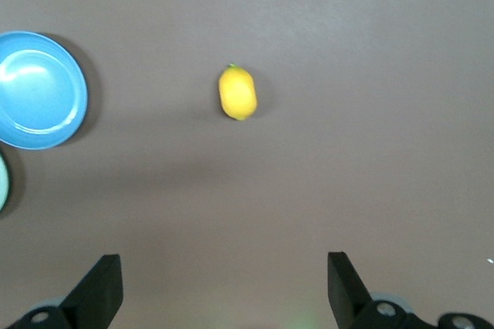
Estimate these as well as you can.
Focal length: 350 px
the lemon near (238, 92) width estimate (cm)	6.1
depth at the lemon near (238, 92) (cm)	54.8
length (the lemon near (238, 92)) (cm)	9.1
